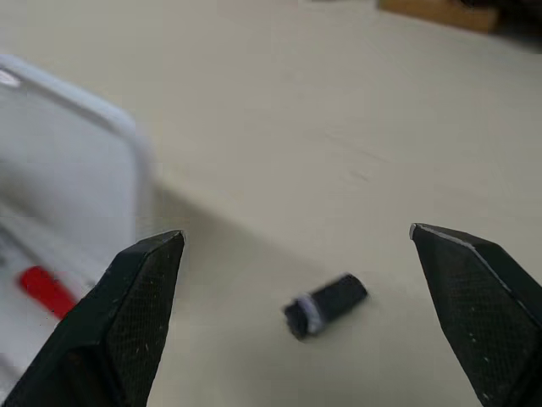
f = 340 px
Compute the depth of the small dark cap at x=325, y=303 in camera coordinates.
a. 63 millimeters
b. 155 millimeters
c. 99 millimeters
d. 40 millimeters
b

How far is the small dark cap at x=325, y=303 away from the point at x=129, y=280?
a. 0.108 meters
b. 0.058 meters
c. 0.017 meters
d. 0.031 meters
a

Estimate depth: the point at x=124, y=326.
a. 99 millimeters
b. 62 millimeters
b

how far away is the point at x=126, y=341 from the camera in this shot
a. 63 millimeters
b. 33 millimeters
a

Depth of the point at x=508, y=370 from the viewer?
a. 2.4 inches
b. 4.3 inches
a

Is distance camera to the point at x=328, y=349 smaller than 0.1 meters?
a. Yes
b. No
b

